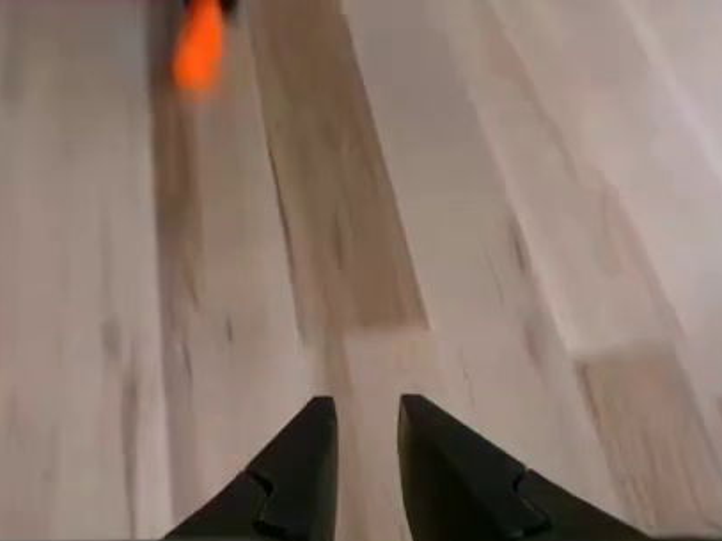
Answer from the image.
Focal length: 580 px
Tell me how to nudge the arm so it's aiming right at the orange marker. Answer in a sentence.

Before approaching the orange marker, the arm must first move 61 mm left and 74 mm up.

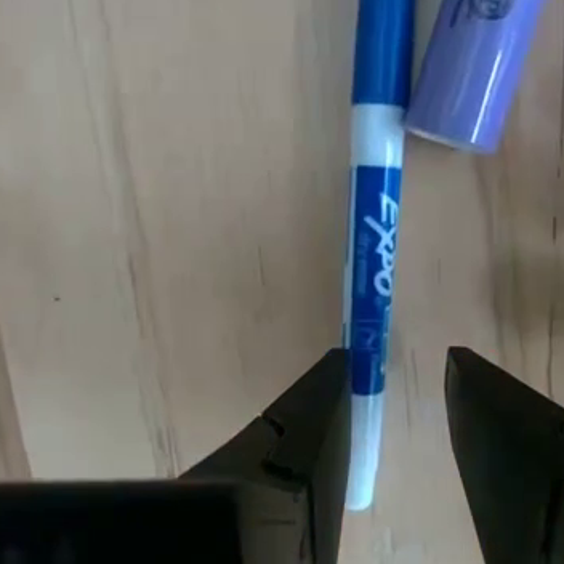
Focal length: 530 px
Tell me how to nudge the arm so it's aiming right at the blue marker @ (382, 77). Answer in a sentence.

Before approaching the blue marker @ (382, 77), the arm must first move 5 mm left and 57 mm up.

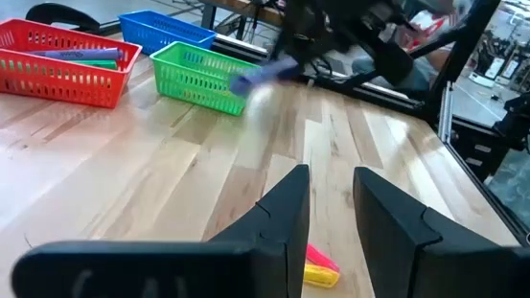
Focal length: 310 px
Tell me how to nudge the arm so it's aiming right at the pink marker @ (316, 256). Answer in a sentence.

Before approaching the pink marker @ (316, 256), the arm must first move 3 mm left and 154 mm down.

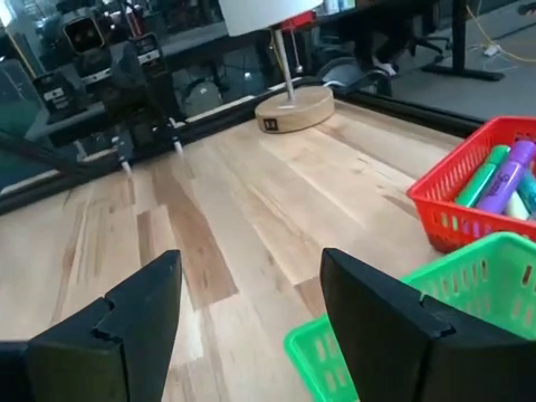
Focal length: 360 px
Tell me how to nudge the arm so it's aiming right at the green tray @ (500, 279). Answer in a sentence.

Before approaching the green tray @ (500, 279), the arm must first move 158 mm right and 66 mm down.

